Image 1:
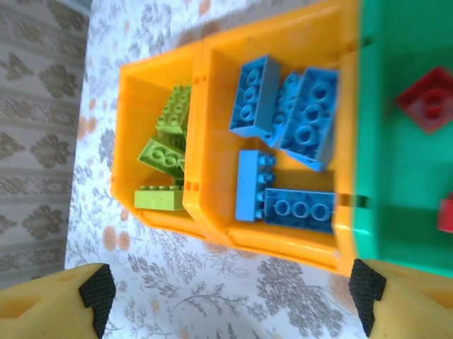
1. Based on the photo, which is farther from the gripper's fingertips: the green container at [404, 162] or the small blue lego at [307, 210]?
The green container
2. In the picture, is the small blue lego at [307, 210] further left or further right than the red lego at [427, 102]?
Left
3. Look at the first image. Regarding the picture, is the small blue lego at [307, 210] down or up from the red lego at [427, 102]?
Down
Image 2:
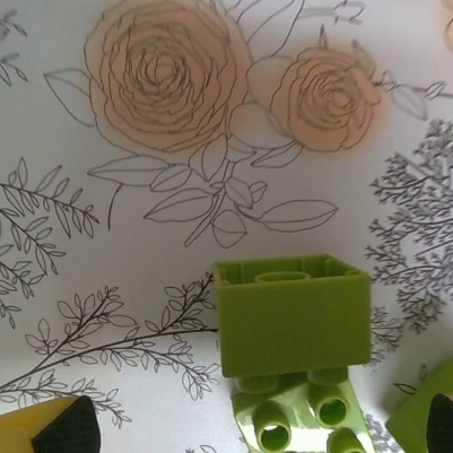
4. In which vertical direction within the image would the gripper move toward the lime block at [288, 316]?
Up
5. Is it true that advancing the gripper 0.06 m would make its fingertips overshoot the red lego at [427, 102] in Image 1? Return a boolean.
False
